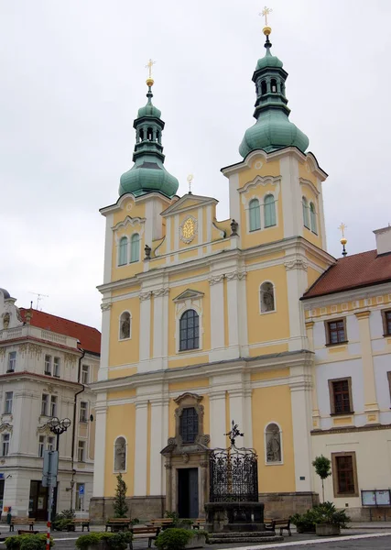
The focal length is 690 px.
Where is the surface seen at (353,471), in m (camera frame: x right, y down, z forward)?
(6.66, 8.25, 29.05)

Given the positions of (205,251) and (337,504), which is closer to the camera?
(337,504)

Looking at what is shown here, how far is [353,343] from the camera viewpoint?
1208 inches

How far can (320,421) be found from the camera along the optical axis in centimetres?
3067

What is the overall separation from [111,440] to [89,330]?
61.5ft

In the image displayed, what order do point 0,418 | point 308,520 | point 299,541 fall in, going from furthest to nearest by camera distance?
point 0,418 > point 308,520 > point 299,541

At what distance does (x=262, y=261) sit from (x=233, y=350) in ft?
15.3

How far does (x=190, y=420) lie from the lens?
113ft

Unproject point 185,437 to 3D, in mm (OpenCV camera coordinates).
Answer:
(-503, 8112, 34500)

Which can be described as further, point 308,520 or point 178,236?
point 178,236

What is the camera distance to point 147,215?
132ft

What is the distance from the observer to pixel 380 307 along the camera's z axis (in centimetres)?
3030

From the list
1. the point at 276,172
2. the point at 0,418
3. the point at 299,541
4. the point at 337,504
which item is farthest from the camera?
the point at 0,418

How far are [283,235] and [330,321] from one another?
5113 mm

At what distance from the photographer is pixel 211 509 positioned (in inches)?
853

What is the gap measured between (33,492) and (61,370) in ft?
27.4

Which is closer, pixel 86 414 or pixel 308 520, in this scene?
pixel 308 520

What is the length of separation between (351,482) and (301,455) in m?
2.43

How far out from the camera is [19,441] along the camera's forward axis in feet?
142

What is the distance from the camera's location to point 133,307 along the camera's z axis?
128 feet

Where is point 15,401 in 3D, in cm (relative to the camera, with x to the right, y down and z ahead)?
(-1164, 812, 4459)

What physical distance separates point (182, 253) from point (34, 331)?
1447 cm

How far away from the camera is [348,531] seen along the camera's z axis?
77.6ft
